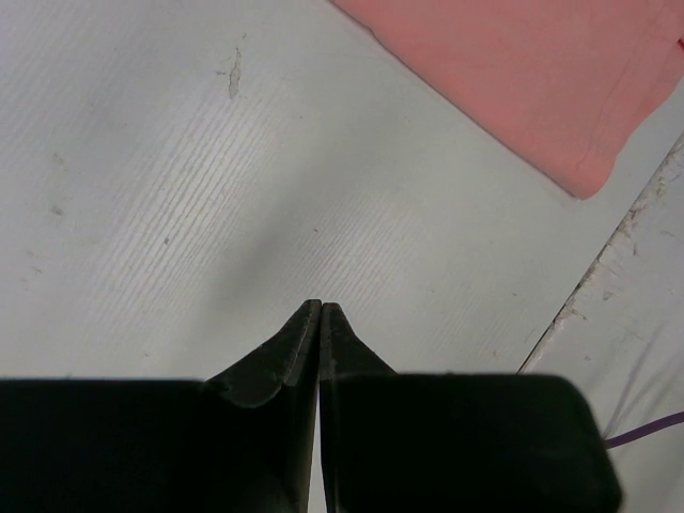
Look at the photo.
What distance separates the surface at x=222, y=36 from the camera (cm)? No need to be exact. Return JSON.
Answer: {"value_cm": 24}
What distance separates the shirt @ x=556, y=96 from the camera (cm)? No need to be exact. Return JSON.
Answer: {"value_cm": 29}
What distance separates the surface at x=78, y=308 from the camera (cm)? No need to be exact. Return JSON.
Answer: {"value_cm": 25}
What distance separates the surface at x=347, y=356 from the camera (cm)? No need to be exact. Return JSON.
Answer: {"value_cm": 9}
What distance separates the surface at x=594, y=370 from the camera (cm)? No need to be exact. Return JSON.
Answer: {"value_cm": 34}
